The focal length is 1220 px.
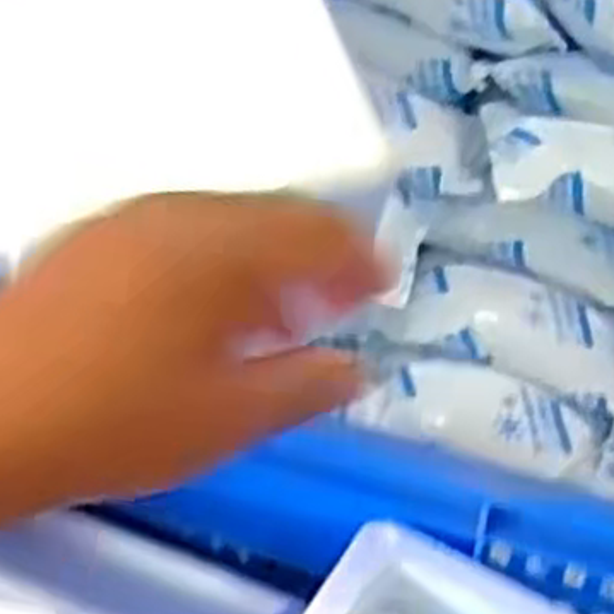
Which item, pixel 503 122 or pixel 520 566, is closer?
pixel 520 566

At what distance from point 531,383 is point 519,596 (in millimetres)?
165

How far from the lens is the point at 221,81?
0.515 meters

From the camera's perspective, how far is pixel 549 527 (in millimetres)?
457

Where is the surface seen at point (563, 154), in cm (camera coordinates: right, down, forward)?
(13.5, -7.9, 64.3)

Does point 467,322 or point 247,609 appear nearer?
point 247,609

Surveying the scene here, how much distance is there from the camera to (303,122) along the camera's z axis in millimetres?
502

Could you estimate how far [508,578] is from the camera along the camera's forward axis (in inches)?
18.81

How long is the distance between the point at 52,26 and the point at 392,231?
22.3 cm

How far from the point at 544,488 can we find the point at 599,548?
31mm

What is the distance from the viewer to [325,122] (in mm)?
502

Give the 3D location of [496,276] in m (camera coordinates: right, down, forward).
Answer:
(0.103, -0.017, 0.663)

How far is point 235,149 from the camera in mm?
495

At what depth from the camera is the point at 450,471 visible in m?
0.460

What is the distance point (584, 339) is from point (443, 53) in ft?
0.634

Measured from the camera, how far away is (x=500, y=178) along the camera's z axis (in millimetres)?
642

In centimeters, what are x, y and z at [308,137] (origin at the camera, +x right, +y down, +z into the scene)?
(0.1, -6.8, 49.9)

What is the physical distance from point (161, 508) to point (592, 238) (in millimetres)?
277

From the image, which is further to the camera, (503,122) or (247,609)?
(503,122)

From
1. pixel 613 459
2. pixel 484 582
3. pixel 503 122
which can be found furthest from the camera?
pixel 503 122

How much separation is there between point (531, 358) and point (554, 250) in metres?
0.070

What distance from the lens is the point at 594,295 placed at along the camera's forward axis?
65.1cm

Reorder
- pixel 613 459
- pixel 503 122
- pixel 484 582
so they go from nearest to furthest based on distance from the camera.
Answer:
1. pixel 484 582
2. pixel 613 459
3. pixel 503 122
